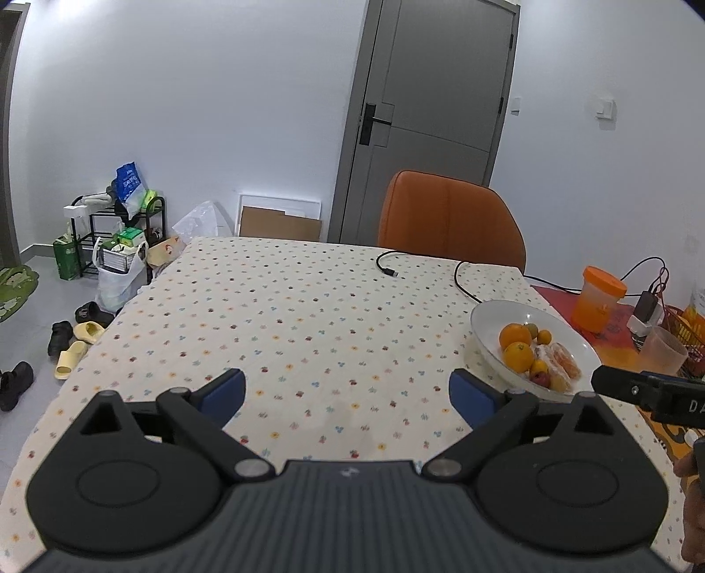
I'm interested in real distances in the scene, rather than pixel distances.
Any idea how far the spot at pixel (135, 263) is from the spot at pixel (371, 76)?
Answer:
157 cm
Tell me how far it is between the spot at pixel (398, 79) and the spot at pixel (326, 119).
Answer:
46 cm
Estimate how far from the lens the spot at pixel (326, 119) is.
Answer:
158 cm
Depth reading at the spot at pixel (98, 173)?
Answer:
154 cm
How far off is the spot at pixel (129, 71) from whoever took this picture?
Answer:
127 cm
